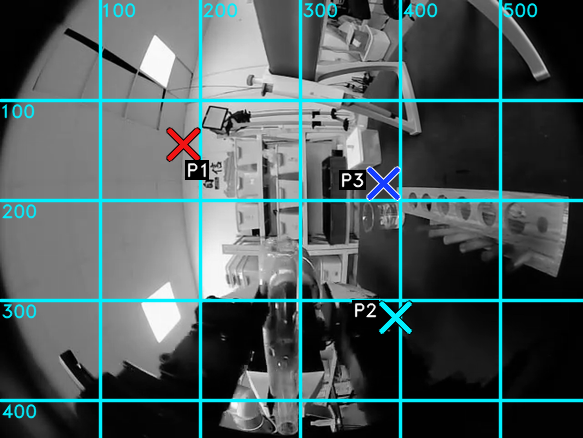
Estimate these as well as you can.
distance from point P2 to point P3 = 35.6 cm
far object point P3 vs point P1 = point P1
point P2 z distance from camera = 37.8 cm
